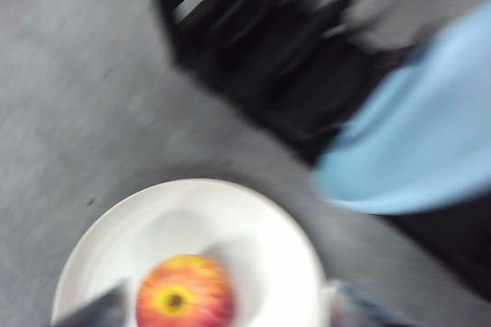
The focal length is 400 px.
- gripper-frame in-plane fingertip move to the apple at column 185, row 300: left 2.9 centimeters, then down 7.3 centimeters
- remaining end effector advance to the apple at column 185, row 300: 10.6 centimeters
